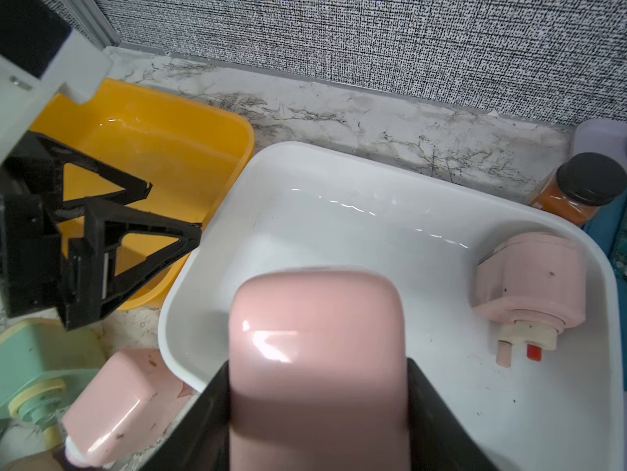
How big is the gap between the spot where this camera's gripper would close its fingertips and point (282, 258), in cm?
24.0

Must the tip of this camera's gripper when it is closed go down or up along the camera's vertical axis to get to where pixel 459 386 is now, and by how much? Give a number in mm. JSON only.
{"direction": "down", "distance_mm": 88}

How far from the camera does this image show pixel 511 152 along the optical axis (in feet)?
1.171

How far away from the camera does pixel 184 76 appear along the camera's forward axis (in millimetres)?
513

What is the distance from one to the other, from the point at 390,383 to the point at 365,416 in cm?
1.1

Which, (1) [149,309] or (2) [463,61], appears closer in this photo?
(1) [149,309]

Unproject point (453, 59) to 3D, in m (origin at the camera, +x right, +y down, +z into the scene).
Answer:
(0.211, -0.247, 0.388)

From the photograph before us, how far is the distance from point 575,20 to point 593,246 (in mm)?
271

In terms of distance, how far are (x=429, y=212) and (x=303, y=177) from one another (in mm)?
159

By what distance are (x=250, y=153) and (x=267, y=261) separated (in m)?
0.125

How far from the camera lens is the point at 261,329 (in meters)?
0.074

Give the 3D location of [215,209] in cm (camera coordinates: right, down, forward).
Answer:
(-10.5, -2.6, 28.3)

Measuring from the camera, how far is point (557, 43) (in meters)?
0.327

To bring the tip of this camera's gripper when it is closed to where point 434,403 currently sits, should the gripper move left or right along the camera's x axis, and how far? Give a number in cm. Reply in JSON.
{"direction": "right", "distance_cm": 3.2}

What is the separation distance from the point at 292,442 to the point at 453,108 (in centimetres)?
46.2

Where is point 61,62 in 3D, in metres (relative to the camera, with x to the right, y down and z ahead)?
(-0.122, -0.078, 0.126)

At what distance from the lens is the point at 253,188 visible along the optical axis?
319 millimetres

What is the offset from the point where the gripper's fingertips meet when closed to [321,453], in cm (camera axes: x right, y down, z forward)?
(0.1, 0.7, -2.4)

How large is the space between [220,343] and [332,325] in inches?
10.43

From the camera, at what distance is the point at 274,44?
1.599 feet

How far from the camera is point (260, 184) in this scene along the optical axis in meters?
0.327

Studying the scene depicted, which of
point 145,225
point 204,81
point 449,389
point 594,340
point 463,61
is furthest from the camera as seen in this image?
point 204,81

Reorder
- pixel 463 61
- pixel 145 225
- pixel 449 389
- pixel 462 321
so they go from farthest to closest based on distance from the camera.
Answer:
pixel 463 61
pixel 462 321
pixel 449 389
pixel 145 225

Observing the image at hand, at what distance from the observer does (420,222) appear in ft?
1.031

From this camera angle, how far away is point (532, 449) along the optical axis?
0.232 meters

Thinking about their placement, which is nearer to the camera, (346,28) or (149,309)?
(149,309)

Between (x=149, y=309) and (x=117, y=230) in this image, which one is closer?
(x=117, y=230)
